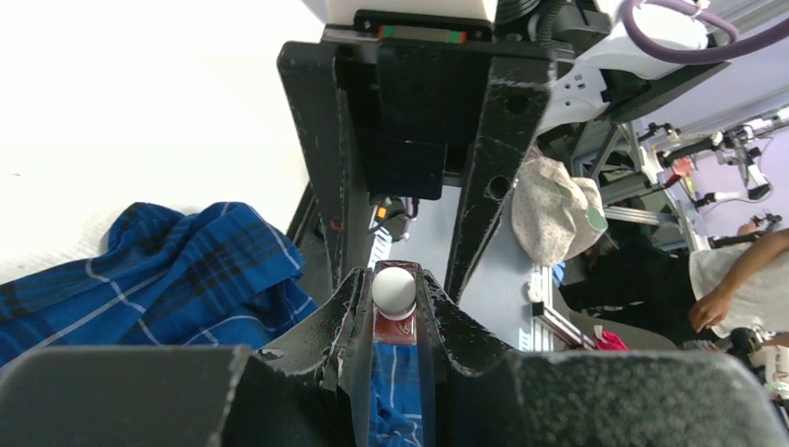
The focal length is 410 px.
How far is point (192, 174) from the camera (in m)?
0.400
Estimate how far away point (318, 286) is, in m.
0.463
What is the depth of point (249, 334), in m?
0.322
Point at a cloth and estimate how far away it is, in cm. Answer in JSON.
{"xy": [187, 284], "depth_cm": 31.8}
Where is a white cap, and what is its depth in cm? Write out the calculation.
Position in the image: (393, 291)
Opposite edges: (393, 266), (393, 319)
Size in the image = 319 - 266 = 53 px
True size ≈ 1.8 cm
Distance from the camera = focal length × true size / size in the image = 410 × 1.8 / 53 = 13.9 cm
